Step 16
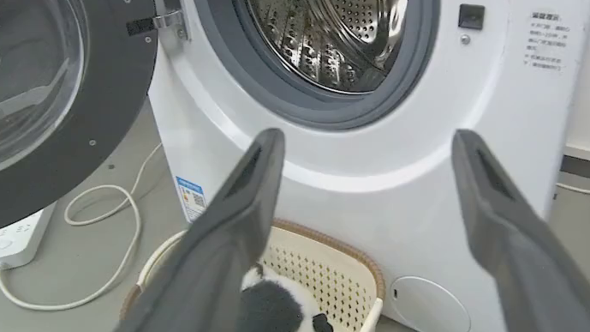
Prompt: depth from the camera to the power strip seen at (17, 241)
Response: It's about 0.886 m away.

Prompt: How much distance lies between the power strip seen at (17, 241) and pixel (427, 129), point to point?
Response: My estimate is 0.824 m.

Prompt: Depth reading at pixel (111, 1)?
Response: The depth is 0.522 m.

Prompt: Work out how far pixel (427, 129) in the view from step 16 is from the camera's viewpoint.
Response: I'd say 0.434 m.

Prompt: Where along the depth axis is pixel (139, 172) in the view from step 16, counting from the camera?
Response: It's about 1.087 m away.

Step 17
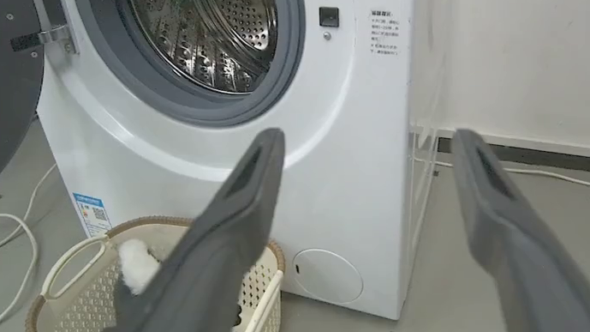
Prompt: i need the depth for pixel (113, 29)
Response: Approximately 0.616 m.

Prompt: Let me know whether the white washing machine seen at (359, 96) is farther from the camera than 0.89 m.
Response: No.

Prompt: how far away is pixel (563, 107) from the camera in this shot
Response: Approximately 0.848 m.

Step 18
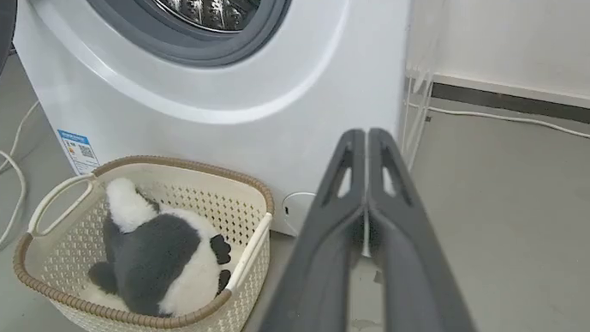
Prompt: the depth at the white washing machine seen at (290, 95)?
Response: 0.523 m, roughly.

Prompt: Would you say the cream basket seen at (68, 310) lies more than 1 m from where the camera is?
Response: No.

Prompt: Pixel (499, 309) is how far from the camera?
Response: The camera is 0.615 m from pixel (499, 309).

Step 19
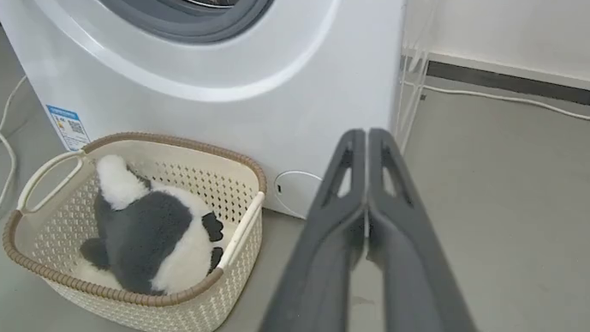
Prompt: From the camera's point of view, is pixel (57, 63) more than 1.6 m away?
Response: No.

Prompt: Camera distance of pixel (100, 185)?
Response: Looks like 0.646 m.

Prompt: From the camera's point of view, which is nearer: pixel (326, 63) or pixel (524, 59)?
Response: Pixel (326, 63) is in front.

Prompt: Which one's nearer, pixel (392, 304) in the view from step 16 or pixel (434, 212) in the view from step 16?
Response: Pixel (434, 212) in the view from step 16 is closer to the camera.

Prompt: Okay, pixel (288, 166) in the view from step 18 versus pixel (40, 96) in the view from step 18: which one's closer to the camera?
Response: Looks like pixel (288, 166) in the view from step 18.

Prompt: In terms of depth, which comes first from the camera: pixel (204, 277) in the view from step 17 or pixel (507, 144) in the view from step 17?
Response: Pixel (204, 277) in the view from step 17 is closest.

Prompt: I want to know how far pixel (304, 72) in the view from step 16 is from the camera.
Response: It's about 0.603 m away.

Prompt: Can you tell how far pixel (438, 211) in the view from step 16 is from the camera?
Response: The camera is 0.460 m from pixel (438, 211) in the view from step 16.

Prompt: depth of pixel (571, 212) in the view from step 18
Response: Around 0.724 m.

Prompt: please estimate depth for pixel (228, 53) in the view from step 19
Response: Somewhere near 0.541 m.

